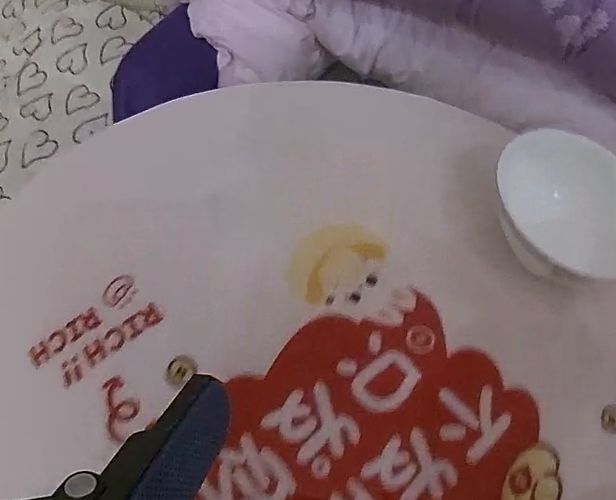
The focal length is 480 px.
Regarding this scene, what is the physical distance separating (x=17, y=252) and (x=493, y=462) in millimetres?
355

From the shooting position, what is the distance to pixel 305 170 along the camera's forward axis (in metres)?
0.373

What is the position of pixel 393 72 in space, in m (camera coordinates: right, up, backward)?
(0.098, 0.219, -0.575)

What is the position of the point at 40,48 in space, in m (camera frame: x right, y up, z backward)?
(-0.802, 0.552, -1.189)

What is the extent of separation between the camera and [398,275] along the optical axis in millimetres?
331

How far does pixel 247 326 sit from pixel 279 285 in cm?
3.5

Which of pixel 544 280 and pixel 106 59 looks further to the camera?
pixel 106 59

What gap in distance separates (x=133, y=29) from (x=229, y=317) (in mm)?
1228

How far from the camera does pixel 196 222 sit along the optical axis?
1.123ft

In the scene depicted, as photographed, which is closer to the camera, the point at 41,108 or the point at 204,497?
the point at 204,497

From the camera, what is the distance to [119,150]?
0.373m

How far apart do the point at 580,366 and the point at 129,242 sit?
326 mm

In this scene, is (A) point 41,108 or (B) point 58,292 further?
(A) point 41,108

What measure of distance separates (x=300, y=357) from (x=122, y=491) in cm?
22.8

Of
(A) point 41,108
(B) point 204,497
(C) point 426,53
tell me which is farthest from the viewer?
(A) point 41,108

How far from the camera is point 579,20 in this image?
0.366 meters

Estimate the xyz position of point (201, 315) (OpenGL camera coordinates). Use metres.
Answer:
(-0.069, -0.041, -0.309)

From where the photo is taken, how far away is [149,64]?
650 mm

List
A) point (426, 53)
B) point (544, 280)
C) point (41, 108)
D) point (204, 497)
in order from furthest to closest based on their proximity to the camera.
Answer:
point (41, 108)
point (426, 53)
point (544, 280)
point (204, 497)

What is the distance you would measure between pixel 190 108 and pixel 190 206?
0.335ft

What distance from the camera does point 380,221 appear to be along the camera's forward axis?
353 millimetres

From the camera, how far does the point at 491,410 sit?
28.5cm

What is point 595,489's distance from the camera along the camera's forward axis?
25.5 cm
